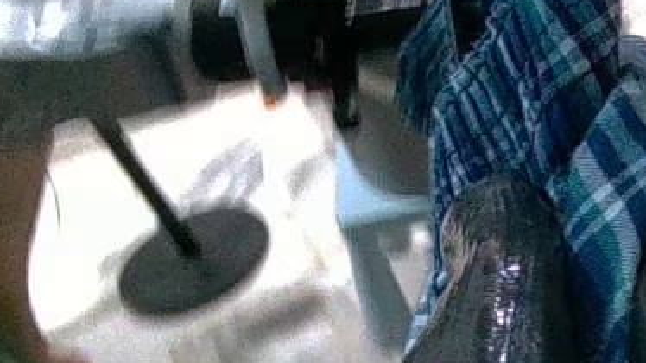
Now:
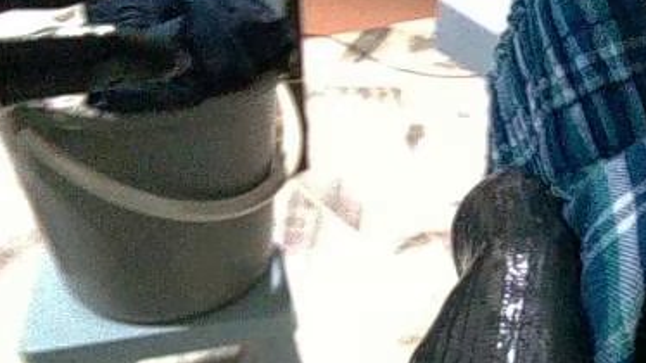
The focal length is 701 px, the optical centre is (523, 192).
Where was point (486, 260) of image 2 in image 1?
on the gripper
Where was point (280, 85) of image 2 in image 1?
out of view
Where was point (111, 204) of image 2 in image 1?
[384, 102]
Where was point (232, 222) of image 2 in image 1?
hidden
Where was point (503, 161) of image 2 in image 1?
on the gripper
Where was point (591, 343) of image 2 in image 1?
on the gripper
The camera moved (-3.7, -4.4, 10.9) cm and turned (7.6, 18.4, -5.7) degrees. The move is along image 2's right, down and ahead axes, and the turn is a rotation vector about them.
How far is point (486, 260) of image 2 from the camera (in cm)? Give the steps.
Same point in image 1: it moves with the camera, so can't triangulate
Depth ≈ 6.8 cm
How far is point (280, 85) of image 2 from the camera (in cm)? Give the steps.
Same point in image 1: out of view, so can't triangulate
Depth ≈ 78.3 cm
